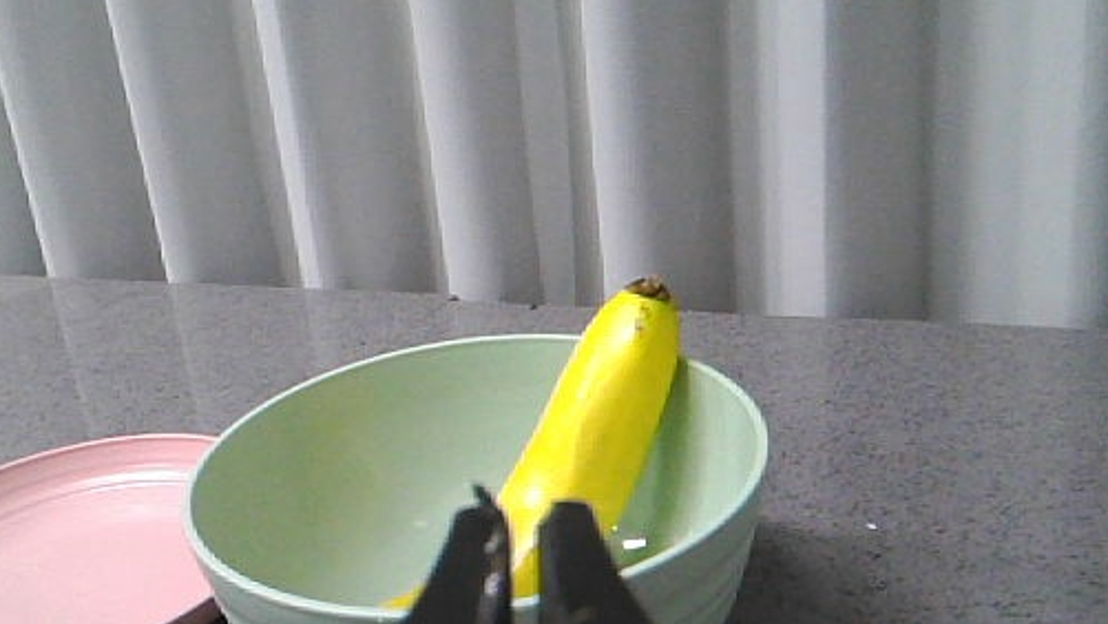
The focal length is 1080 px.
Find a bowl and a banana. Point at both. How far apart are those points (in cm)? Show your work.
Bowl: at (328, 496), depth ≈ 43.7 cm
Banana: at (582, 454), depth ≈ 39.9 cm
Offset across the image ≈ 10.3 cm
Depth offset = 43.7 - 39.9 = 3.8 cm
Distance = √(offset across the image² + depth offset²) = √(10.3² + 3.8²) = 11.0 cm
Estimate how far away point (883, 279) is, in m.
0.710
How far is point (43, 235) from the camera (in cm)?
96.3
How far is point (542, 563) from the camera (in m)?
0.097
